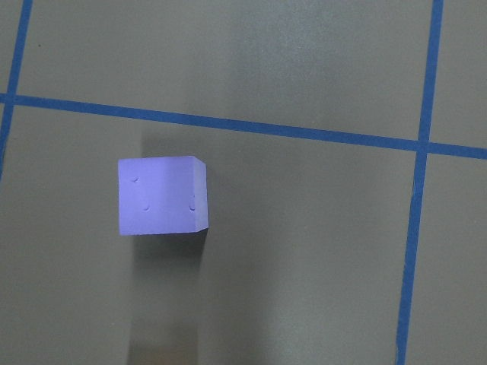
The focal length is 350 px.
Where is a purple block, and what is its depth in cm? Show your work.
Pixel: (161, 189)
Edges: (161, 158), (164, 233)
Apparent span = sqrt((164 - 161)**2 + (233 - 158)**2) = 75 px
Actual span ~ 5.9 cm
Distance from the camera = focal length * actual span / apparent span = 350 * 5.9 / 75 = 27.5 cm
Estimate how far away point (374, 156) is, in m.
0.327
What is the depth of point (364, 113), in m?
0.330
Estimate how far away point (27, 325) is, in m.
0.335
